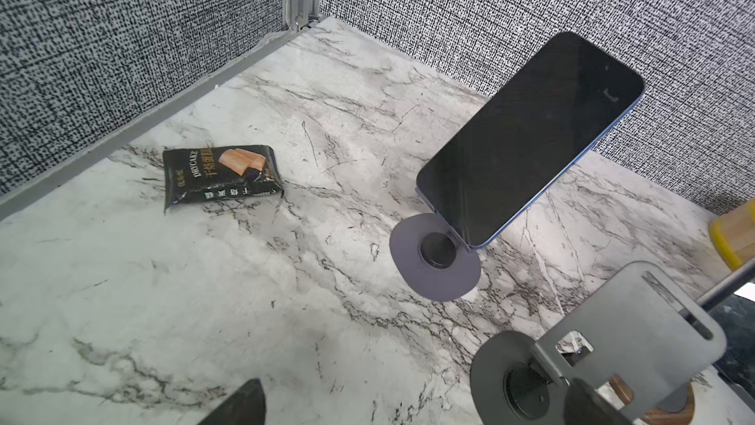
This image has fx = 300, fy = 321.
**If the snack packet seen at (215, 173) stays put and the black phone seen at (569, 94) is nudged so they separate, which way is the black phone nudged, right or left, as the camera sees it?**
right

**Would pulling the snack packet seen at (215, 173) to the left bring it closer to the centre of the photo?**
no

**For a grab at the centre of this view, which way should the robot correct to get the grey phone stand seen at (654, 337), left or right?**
right

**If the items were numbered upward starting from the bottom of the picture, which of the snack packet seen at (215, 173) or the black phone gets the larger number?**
the black phone

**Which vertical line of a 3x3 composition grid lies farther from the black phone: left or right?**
left

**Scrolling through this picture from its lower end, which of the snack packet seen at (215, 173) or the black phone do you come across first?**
the snack packet

